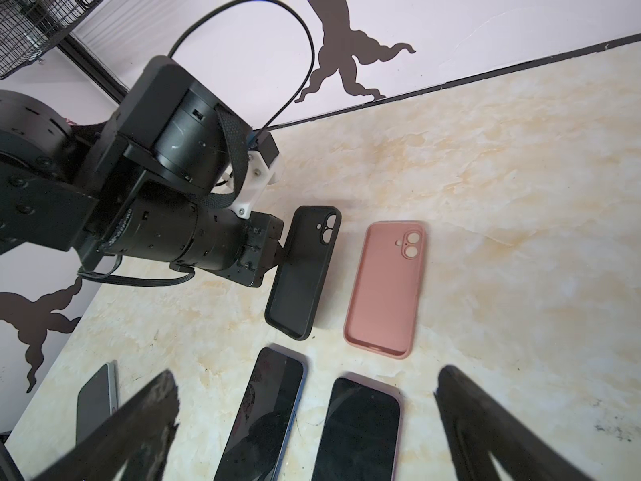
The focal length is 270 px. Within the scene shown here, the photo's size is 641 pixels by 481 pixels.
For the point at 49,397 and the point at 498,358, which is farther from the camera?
the point at 49,397

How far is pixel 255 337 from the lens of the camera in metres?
0.370

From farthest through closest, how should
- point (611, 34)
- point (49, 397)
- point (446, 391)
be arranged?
point (49, 397) → point (611, 34) → point (446, 391)

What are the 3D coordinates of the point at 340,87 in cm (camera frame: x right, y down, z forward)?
(3.9, -29.0, 53.4)

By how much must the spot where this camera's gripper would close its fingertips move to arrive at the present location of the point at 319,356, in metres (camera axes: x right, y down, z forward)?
(0.004, 0.080, 0.225)

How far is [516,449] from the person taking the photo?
0.215 feet

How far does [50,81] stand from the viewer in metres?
0.570

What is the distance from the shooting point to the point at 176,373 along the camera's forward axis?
39.7 cm

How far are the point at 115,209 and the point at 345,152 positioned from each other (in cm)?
37.4

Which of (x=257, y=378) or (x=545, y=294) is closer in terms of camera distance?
(x=545, y=294)

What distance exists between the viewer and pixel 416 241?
336mm

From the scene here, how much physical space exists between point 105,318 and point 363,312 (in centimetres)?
54.7

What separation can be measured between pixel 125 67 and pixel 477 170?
2.624 feet

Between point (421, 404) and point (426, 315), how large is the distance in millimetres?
78

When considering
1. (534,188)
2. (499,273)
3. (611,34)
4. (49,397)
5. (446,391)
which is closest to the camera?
(446,391)

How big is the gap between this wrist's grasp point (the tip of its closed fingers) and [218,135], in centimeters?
14.4

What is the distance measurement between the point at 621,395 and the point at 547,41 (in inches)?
16.96

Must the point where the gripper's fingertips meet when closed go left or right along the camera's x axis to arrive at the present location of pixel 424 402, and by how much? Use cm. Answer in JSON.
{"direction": "right", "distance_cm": 10.1}

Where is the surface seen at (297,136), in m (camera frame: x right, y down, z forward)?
(-0.051, -0.209, 0.562)

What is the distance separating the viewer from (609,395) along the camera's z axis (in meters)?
0.217

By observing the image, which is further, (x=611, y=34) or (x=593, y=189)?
(x=611, y=34)

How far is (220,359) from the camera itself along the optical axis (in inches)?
14.85

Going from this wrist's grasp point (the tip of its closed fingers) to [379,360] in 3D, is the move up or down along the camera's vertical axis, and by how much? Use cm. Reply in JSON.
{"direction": "down", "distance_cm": 7.1}

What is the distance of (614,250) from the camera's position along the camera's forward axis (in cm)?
25.5

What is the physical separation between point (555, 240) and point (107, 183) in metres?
0.383

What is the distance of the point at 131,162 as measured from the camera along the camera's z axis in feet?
0.520

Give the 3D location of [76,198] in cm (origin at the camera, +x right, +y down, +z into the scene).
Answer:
(-13.3, -2.1, 13.8)
